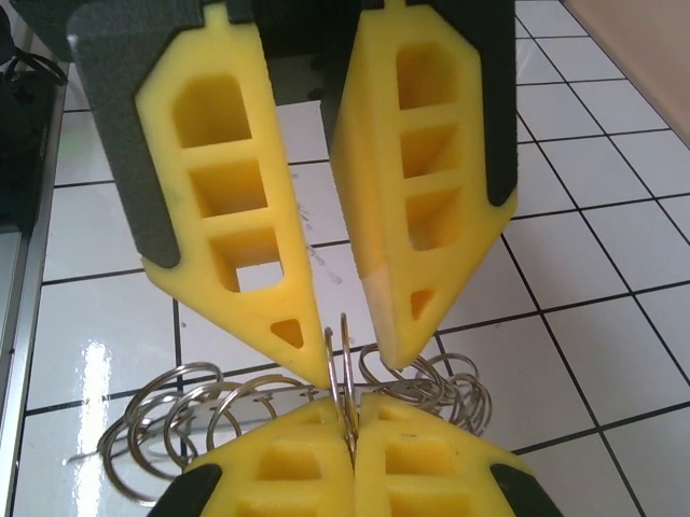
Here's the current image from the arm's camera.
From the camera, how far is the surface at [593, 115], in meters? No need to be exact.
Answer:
Roughly 0.53 meters
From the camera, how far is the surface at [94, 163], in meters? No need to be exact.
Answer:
Roughly 0.40 meters
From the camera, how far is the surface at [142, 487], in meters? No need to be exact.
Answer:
Roughly 0.27 meters
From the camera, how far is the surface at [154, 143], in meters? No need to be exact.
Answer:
Roughly 0.07 meters
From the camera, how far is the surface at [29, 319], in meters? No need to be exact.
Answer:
Roughly 0.31 meters
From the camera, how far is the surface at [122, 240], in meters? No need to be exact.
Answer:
Roughly 0.36 meters
